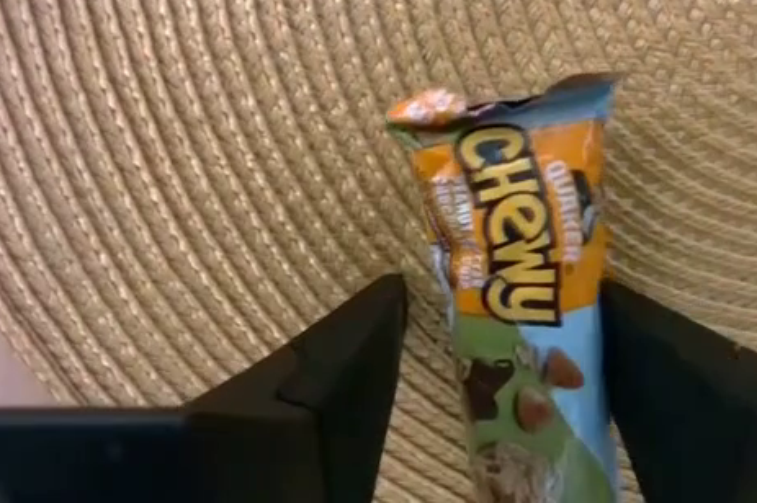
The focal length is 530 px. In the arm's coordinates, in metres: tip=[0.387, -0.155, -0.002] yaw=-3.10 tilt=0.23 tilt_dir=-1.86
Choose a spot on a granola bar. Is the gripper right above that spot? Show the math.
Granola bar: at (506, 218)
Spot straight below the gripper: (505, 305)
Offset right in the picture ≈ -0.004 m
Offset up in the picture ≈ 0.021 m
Picture right, in the arm's axes = (cos(yaw), sin(yaw)) = (cos(-3.10), sin(-3.10)) = (-0.999, -0.042)
Picture up, in the arm's axes = (-sin(yaw), cos(yaw)) = (0.042, -0.999)
Move = offset right × picture right + offset up × picture up = -0.004 × (-0.999, -0.042) + 0.021 × (0.042, -0.999) = (0.005, -0.021) m
Goal = tip + move = (0.387, -0.155) + (0.005, -0.021) = (0.392, -0.176) m
Length of the move = √(0.005² + (-0.021)²) = 0.022 m
Lined up (within 0.02 m)? 0.022 ≥ 0.02, so no
